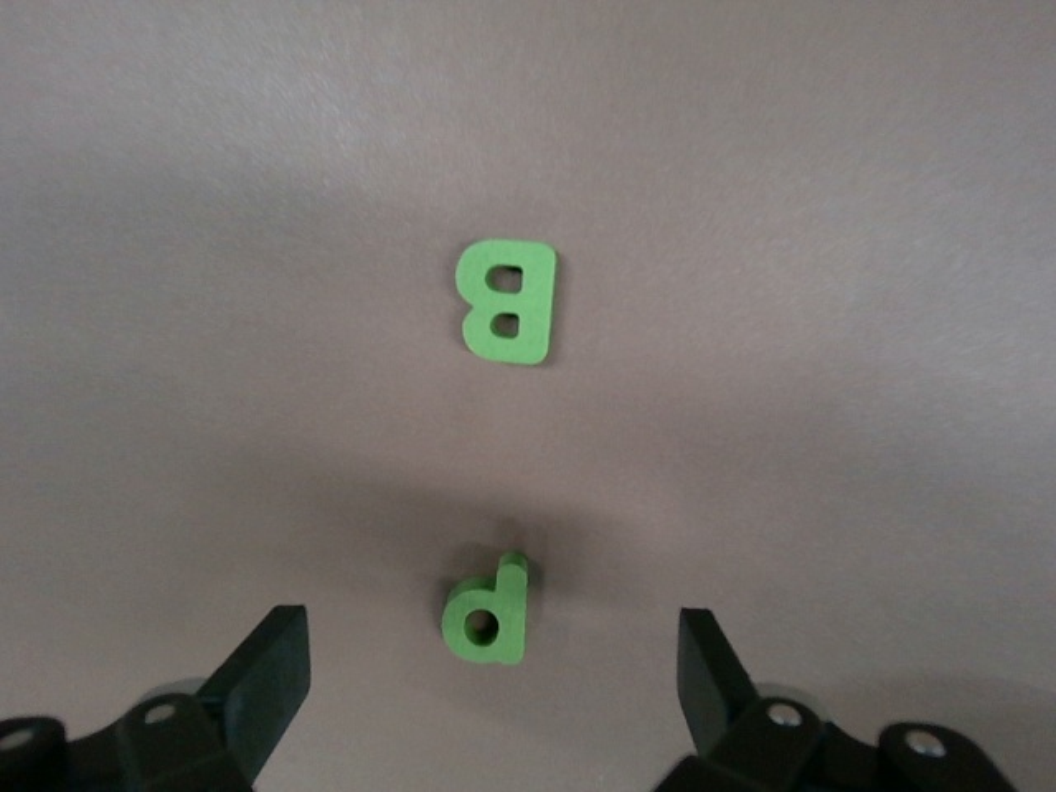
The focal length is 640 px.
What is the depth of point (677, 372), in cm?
17.3
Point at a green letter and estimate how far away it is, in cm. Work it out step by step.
Pixel: (522, 342)
Endpoints: (500, 361), (507, 240)
Apparent size = sqrt((507 - 500)**2 + (361 - 240)**2) = 121 px
Real size ~ 3.0 cm
Depth = focal length * real size / apparent size = 640 * 3.0 / 121 = 15.9 cm
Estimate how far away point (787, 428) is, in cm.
17.4
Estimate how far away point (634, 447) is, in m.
0.178
